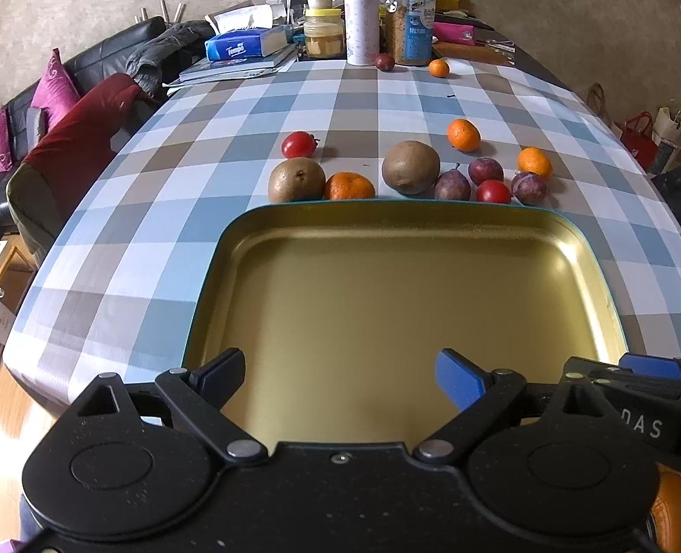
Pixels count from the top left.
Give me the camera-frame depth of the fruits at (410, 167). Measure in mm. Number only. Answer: 276
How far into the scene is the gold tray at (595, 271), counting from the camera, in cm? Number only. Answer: 21
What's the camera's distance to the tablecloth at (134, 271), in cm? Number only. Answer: 27
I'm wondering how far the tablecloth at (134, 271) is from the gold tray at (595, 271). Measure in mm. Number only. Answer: 418
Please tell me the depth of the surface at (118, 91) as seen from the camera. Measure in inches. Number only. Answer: 19
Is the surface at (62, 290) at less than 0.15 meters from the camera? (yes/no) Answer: no
